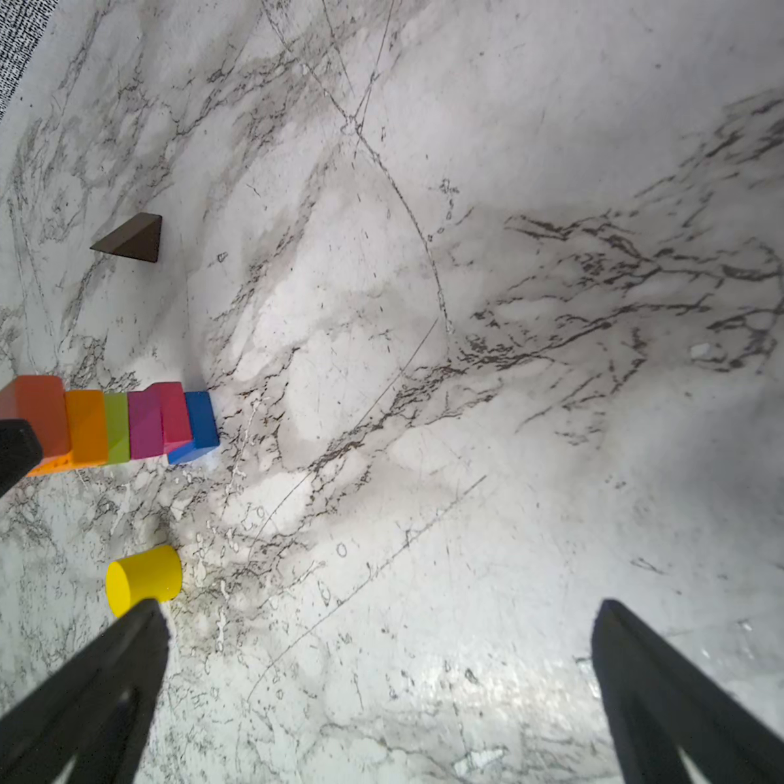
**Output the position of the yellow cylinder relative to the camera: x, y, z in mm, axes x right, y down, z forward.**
(-134, 104, 246)

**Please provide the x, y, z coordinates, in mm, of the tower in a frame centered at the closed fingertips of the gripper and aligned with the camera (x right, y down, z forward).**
(-116, -31, 105)

